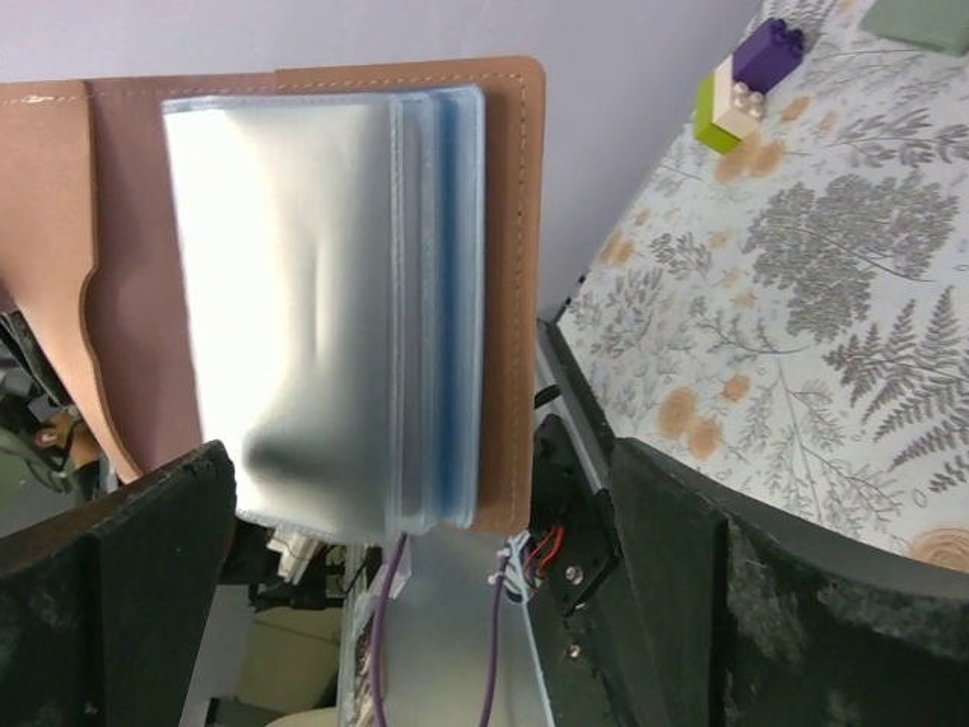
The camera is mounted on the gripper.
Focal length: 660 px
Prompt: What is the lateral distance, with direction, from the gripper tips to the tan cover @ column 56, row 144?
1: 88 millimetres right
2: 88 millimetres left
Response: 2

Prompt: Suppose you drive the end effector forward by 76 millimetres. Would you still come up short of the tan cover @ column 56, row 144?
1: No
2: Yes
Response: 1

